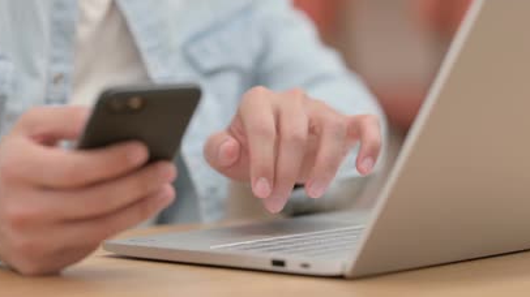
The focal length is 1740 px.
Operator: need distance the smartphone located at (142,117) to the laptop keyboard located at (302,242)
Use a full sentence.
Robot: The 3D distance between the smartphone located at (142,117) and the laptop keyboard located at (302,242) comes to 25.6 centimeters.
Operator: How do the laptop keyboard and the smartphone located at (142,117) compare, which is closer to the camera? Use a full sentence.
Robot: Between the laptop keyboard and the smartphone located at (142,117), the one closer to the camera is the smartphone.
